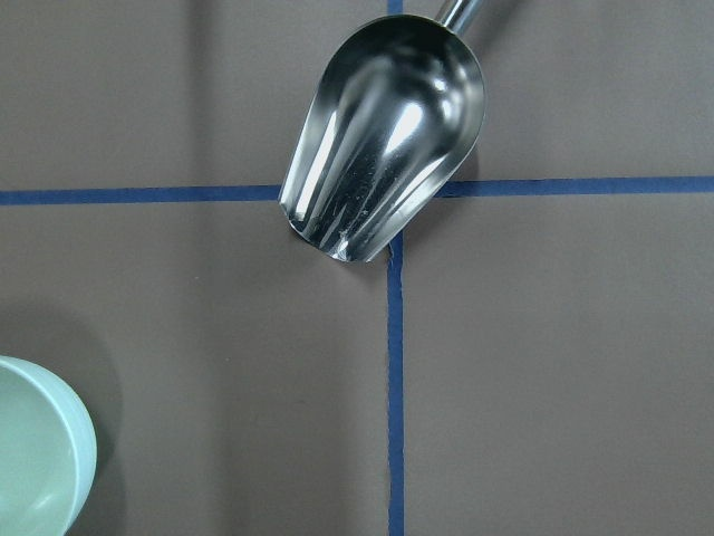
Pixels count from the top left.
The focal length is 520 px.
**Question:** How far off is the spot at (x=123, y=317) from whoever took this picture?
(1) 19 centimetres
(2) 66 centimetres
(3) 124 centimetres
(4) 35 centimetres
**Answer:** (4) 35 centimetres

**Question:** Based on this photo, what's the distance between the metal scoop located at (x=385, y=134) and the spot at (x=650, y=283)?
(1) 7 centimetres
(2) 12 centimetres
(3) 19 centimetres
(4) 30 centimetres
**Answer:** (3) 19 centimetres

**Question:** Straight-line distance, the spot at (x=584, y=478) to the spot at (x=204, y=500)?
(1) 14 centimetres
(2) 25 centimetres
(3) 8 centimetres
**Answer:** (2) 25 centimetres

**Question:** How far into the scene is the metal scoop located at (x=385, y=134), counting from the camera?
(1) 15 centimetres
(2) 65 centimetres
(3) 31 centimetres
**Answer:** (3) 31 centimetres

